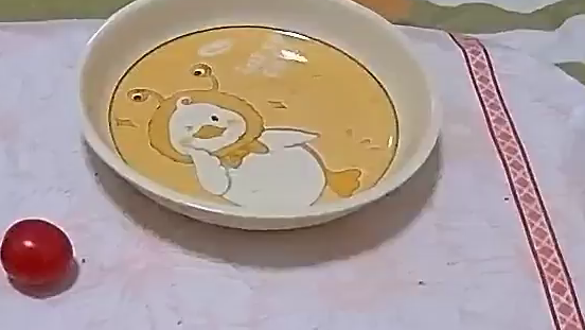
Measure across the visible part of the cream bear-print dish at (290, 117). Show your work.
Actual size ~ 19.1 cm
Edge pixels: (84, 102), (433, 102)
Size in pixels = 433 - 84 = 349 px
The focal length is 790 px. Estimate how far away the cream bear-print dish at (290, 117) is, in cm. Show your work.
Depth = focal length * actual size / size in pixels = 790 * 19.1 / 349 = 43.2 cm
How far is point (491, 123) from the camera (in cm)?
44.8
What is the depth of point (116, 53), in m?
0.45
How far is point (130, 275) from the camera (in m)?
0.38
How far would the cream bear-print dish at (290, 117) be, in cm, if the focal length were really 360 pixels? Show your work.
Depth = focal length * actual size / size in pixels = 360 * 19.1 / 349 = 19.7 cm
